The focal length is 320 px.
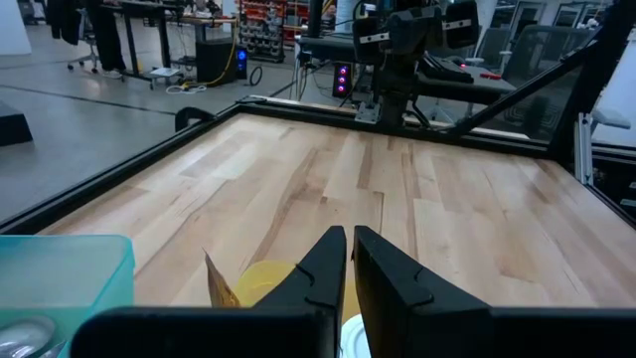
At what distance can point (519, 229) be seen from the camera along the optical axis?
0.432 meters

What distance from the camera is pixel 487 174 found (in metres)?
0.588

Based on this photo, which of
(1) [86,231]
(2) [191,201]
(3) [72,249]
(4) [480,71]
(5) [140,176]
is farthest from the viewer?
(4) [480,71]

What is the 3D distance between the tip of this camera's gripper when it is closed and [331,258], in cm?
3.1

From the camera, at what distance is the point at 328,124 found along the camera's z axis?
30.02 inches

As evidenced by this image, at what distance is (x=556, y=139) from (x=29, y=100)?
177.48 inches

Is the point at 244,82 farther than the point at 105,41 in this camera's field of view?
Yes

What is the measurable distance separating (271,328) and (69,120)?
378.5 cm

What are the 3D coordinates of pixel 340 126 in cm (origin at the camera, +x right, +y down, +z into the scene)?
(4.6, -13.0, 75.7)

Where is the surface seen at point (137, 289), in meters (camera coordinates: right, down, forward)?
(-0.165, 0.097, 0.288)

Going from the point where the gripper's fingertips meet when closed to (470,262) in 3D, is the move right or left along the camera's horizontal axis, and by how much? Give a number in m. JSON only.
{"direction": "right", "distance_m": 0.160}

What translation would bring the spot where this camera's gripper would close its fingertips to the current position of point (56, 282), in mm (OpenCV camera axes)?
(-223, 62, 146)

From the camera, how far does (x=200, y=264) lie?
0.323 metres

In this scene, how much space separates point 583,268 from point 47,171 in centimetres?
278.4

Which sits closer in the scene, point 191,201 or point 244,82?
point 191,201

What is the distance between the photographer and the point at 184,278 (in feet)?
0.998

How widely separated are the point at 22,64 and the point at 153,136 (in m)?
3.311

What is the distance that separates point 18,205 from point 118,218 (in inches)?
79.55

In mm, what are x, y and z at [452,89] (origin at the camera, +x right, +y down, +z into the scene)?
(450, -318, 1095)

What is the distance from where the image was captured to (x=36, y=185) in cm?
198.2

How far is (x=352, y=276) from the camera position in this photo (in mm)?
321

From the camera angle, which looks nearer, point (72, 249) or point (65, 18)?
point (72, 249)

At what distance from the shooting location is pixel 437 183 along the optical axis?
1.757 ft

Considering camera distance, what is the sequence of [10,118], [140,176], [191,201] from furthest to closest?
[10,118], [140,176], [191,201]

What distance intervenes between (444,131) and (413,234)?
392 millimetres

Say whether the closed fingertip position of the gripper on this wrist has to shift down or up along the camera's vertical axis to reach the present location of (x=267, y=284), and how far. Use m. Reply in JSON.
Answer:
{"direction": "down", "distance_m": 0.056}

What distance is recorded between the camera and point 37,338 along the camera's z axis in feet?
0.778
